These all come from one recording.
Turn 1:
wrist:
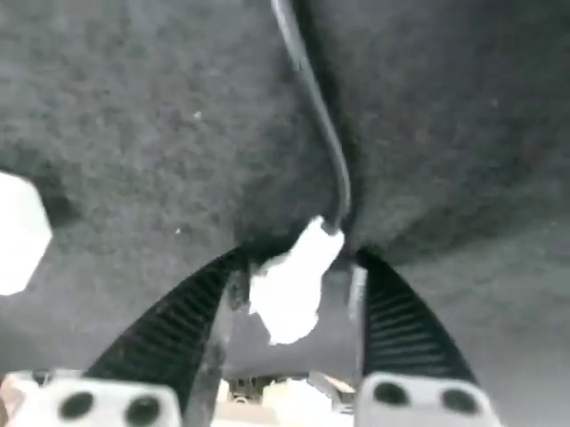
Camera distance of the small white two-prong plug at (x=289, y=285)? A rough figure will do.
11 cm
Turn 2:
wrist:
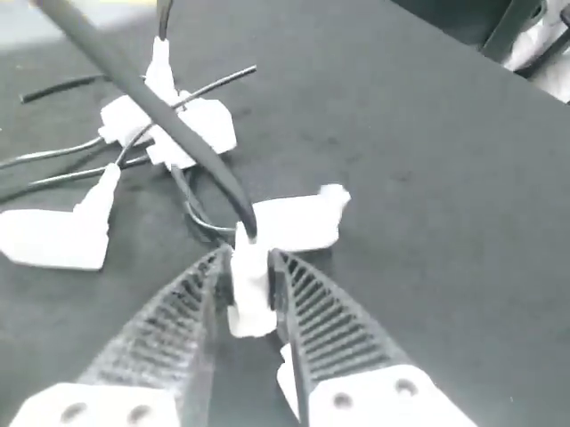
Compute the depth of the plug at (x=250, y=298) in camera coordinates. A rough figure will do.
13 cm
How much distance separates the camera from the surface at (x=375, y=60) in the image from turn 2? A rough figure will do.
39 cm
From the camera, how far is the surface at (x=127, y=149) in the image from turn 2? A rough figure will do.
27 cm
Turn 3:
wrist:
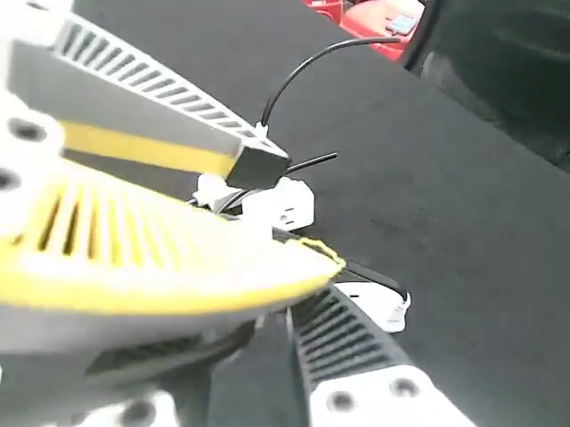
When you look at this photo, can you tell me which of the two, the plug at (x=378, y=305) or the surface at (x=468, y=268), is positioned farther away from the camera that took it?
The surface at (x=468, y=268)
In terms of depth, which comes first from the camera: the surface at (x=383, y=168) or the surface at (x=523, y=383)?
The surface at (x=523, y=383)
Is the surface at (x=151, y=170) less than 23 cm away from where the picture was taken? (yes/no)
No
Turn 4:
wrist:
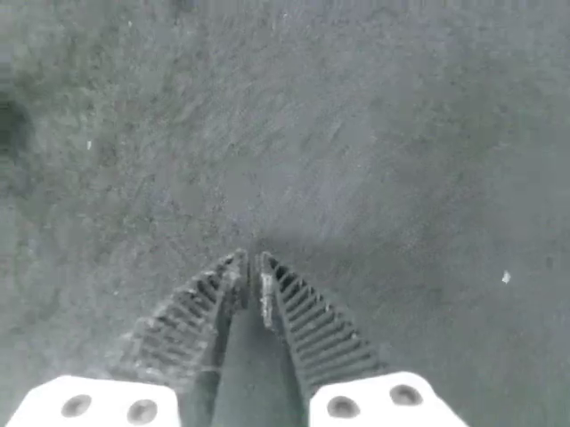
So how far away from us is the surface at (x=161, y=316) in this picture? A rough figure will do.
10 cm
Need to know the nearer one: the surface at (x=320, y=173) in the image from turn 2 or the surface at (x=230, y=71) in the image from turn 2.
The surface at (x=320, y=173) in the image from turn 2
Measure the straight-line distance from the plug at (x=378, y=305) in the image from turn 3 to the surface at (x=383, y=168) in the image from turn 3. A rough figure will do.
17 cm
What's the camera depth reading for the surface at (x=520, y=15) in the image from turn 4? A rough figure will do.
16 cm
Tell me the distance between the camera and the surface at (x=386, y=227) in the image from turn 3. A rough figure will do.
34 cm
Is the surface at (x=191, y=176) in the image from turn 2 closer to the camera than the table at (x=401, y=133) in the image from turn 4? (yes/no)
No
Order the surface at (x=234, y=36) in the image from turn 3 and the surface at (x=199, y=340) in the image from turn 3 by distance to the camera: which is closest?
The surface at (x=199, y=340) in the image from turn 3
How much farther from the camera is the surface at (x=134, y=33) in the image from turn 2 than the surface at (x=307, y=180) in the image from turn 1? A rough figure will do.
28 cm
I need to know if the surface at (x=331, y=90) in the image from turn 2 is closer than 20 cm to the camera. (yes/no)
No
